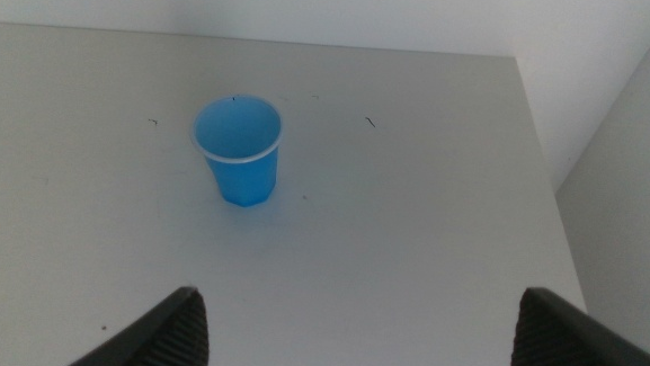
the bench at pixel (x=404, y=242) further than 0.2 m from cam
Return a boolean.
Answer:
true
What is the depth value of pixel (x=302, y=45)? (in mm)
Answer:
approximately 578 mm
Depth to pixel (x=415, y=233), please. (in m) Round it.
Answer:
approximately 0.43 m
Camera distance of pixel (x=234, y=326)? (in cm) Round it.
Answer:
approximately 38 cm
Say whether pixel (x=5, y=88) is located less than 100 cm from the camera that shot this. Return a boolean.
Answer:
true
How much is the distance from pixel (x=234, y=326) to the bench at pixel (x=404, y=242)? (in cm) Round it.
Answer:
approximately 15 cm
